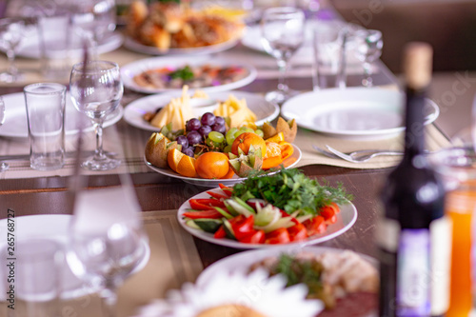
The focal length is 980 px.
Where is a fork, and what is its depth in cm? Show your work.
Position in the image: (363, 154)
Endpoints: (330, 151), (403, 153)
Size in the image = √((403 − 330)² + (153 − 151)²) = 73 px
Physical size ≈ 11.6 cm
Depth = focal length × physical size ÷ size in the image = 980 × 11.6 ÷ 73 = 155.7 cm
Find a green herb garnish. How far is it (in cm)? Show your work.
Position in the image: (291, 191)
Endpoints: (234, 186), (352, 198)
Size in the image = √((352 − 234)² + (198 − 186)²) = 119 px
Physical size ≈ 15.8 cm
Depth = focal length × physical size ÷ size in the image = 980 × 15.8 ÷ 119 = 130.1 cm
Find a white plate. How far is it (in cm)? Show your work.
Position in the image: (318, 238)
Endpoints: (183, 227), (352, 225)
Size in the image = √((352 − 183)² + (227 − 225)²) = 169 px
Physical size ≈ 22.1 cm
Depth = focal length × physical size ÷ size in the image = 980 × 22.1 ÷ 169 = 128.2 cm
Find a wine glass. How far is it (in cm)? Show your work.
Position in the image: (97, 102)
Endpoints: (94, 61), (101, 169)
Size in the image = √((101 − 94)² + (169 − 61)²) = 108 px
Physical size ≈ 17.0 cm
Depth = focal length × physical size ÷ size in the image = 980 × 17.0 ÷ 108 = 154.3 cm
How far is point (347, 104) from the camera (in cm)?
186.8
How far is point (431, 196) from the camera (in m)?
1.00
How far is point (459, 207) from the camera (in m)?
1.03
